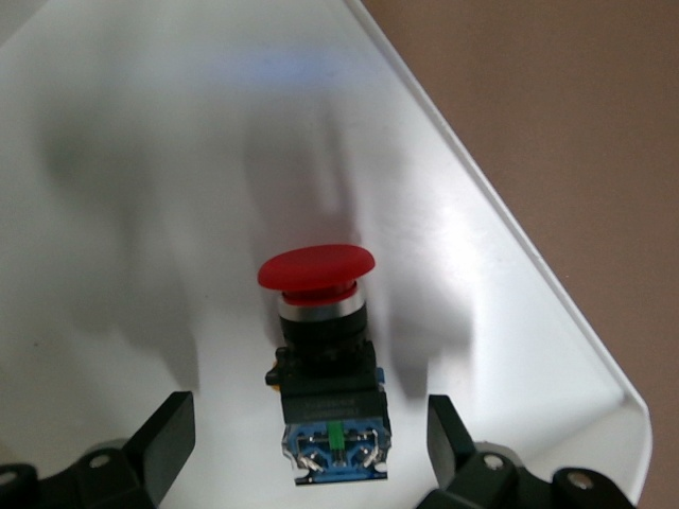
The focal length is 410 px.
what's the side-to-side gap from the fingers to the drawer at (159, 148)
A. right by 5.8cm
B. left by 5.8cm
B

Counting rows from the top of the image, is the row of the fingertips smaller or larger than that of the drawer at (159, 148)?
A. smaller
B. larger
B

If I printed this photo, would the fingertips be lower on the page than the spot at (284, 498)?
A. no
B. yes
A

